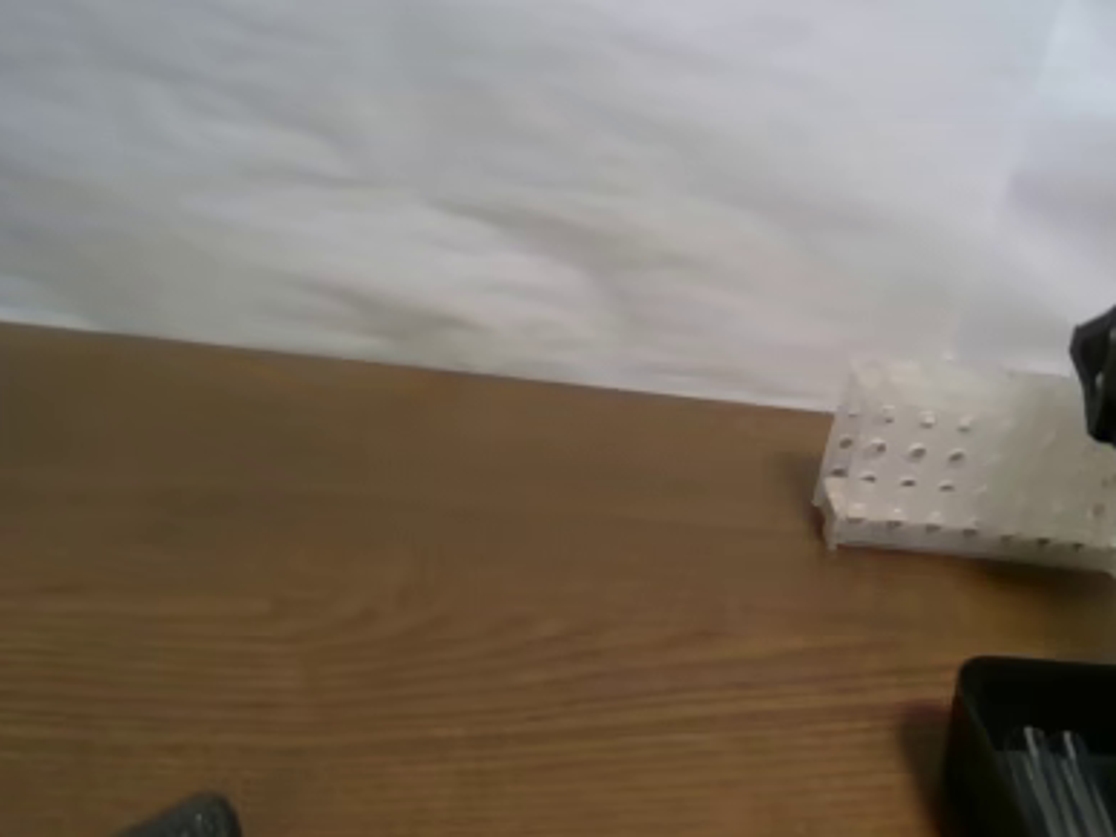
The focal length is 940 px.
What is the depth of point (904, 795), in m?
0.357
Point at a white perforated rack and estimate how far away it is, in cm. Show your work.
Position in the image: (970, 470)
Opposite edges: (984, 557), (1003, 371)
Apparent span = √((1003 − 984)² + (557 − 371)²) = 187 px
Actual span ≈ 10.2 cm
Distance from the camera = focal length × actual span / apparent span = 940 × 10.2 / 187 = 51.3 cm
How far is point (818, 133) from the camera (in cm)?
57.3
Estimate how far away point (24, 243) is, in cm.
55.9
